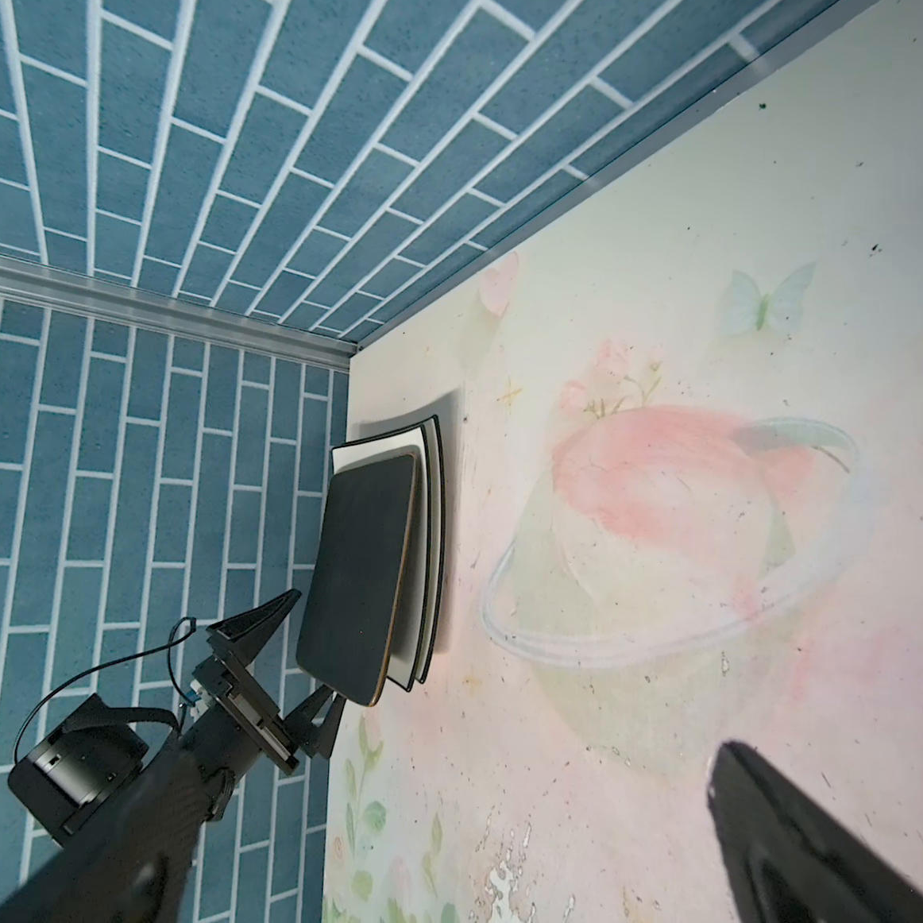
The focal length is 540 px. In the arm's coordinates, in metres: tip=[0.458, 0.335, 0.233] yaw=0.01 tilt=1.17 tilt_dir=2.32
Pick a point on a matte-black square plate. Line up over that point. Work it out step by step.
Matte-black square plate: at (357, 580)
Spot straight below the gripper: (915, 695)
Gap right in the image: about -0.399 m
Gap up in the image: about 0.069 m
Image right, in the arm's axes = (cos(yaw), sin(yaw)) = (cos(0.01), sin(0.01)) = (1.000, 0.010)
Image up, in the arm's axes = (-sin(yaw), cos(yaw)) = (-0.010, 1.000)
Move = gap right * image right + gap up * image up = -0.399 * (1.000, 0.010) + 0.069 * (-0.010, 1.000) = (-0.400, 0.065) m
New position = tip + move = (0.458, 0.335) + (-0.400, 0.065) = (0.058, 0.400) m
Length of the move = sqrt((-0.400)^2 + 0.065^2) = 0.405 m
Already lined up (within 0.02 m)? 0.405 >= 0.02, so no
